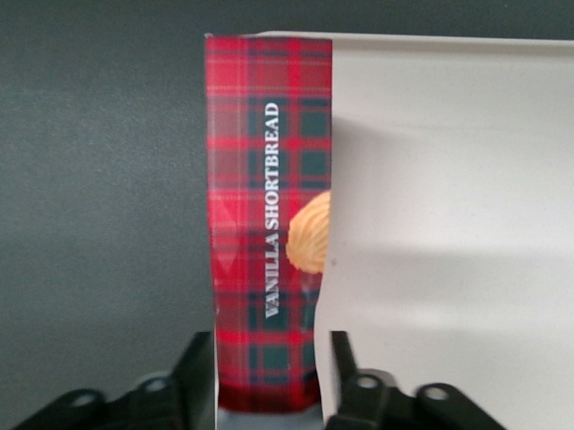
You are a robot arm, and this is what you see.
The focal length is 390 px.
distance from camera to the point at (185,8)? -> 0.22 m, roughly.
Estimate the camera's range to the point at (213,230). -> 0.12 m.
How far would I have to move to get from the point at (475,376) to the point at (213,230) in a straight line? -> The distance is about 0.20 m.
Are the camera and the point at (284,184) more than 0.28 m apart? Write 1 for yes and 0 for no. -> 0
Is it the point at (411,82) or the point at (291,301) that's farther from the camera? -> The point at (411,82) is further away.
